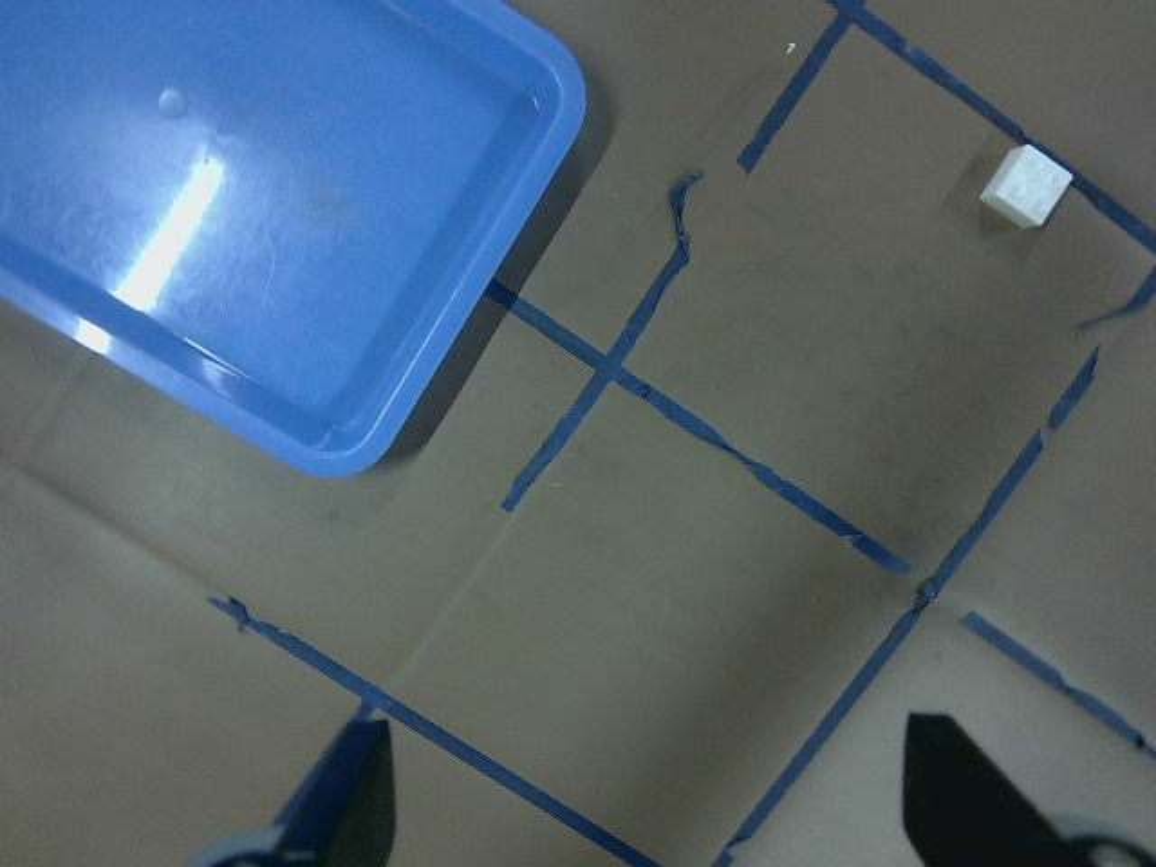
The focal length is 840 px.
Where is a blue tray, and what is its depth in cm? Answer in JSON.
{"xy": [266, 199], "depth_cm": 46.0}
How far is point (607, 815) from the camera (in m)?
0.514
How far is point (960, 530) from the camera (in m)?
0.502
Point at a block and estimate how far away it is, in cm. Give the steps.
Location: (1030, 181)
Edge pixels: (999, 169), (1053, 205)
Apparent size = √((1053 - 999)² + (205 - 169)²) = 65 px
Physical size ≈ 3.5 cm
Depth = focal length × physical size / apparent size = 840 × 3.5 / 65 = 45.2 cm
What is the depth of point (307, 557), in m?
0.486
